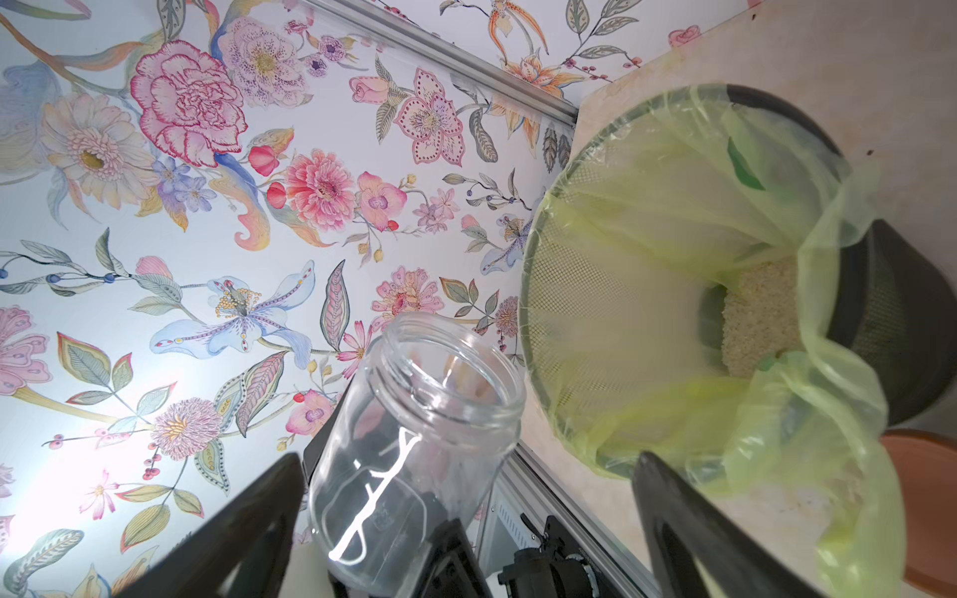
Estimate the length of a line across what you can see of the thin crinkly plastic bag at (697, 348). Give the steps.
True span ≈ 20.2 cm
Endpoints: (527, 362), (828, 338)
Apparent span = √((828 − 527)² + (362 − 338)²) = 302 px
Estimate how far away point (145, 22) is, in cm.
49.3
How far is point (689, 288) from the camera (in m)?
0.387
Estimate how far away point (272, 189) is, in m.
0.580
